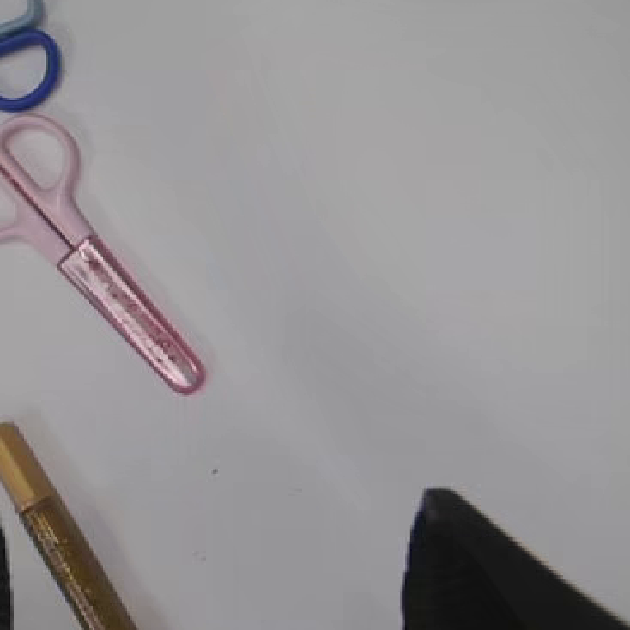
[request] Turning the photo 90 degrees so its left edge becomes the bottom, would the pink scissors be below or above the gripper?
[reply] Below.
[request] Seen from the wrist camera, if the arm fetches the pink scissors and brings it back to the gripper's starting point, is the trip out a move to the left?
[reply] Yes.
